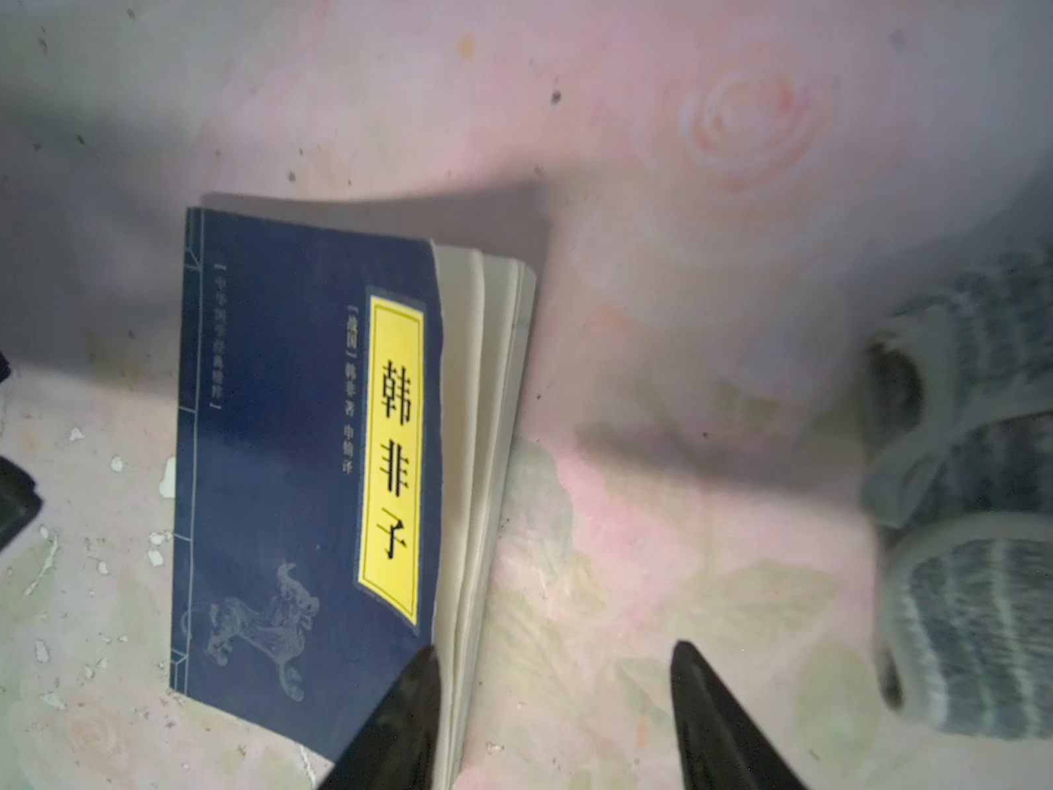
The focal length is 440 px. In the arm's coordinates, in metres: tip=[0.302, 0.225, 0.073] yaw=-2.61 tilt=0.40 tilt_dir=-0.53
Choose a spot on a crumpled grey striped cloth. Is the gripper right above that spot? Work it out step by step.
Crumpled grey striped cloth: pixel (1028, 615)
Going straight down, the gripper lands at: (576, 538)
Gap right in the picture ≈ 0.121 m
Gap up in the picture ≈ -0.002 m
Picture right, in the arm's axes = (cos(yaw), sin(yaw)) = (cos(-2.61), sin(-2.61)) = (-0.862, -0.507)
Picture up, in the arm's axes = (-sin(yaw), cos(yaw)) = (0.507, -0.862)
Move = gap right × picture right + gap up × picture up = 0.121 × (-0.862, -0.507) + (-0.002) × (0.507, -0.862) = (-0.105, -0.060) m
Target = tip + move = (0.302, 0.225) + (-0.105, -0.060) = (0.197, 0.165) m
Distance to move = √((-0.105)² + (-0.060)²) = 0.121 m
Lined up (within 0.02 m)? 0.121 ≥ 0.02, so no
